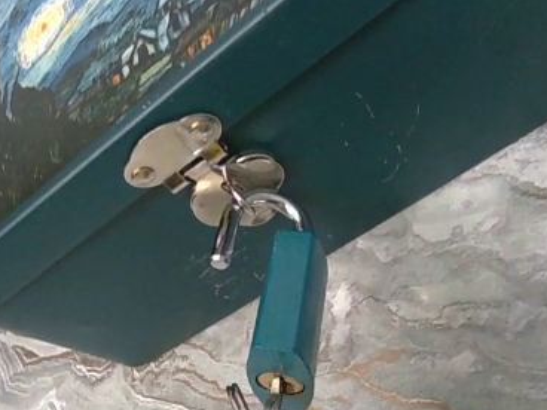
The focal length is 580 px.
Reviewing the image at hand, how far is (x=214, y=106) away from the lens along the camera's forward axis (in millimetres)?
109

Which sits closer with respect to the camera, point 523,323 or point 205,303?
point 523,323

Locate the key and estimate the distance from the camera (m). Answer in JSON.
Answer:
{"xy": [274, 404], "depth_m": 0.096}

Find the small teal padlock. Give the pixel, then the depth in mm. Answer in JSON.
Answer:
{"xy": [287, 305], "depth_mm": 97}

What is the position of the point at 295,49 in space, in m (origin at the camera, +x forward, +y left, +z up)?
(0.104, -0.004, 0.027)

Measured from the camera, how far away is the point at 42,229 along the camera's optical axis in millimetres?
123

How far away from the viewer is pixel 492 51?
0.12 metres

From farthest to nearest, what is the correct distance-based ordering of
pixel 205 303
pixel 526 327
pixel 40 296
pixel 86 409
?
pixel 86 409 → pixel 205 303 → pixel 40 296 → pixel 526 327

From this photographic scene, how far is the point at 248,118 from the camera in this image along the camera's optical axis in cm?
11.6

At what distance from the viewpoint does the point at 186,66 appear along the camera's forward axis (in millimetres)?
104

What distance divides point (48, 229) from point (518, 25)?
10.4 centimetres

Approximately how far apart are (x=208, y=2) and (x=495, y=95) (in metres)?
0.07

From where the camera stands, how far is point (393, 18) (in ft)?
0.35

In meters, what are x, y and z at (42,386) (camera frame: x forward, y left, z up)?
(0.214, 0.088, -0.069)

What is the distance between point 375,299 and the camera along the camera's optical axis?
14.7 centimetres

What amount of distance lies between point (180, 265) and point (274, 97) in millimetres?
56

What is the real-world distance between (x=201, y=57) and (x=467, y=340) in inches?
3.30

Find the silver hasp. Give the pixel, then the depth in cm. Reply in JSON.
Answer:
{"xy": [174, 155], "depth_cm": 11.3}

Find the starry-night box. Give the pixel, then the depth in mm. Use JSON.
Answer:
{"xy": [152, 12], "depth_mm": 120}

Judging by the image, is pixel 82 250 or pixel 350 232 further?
pixel 350 232

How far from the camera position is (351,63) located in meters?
0.11
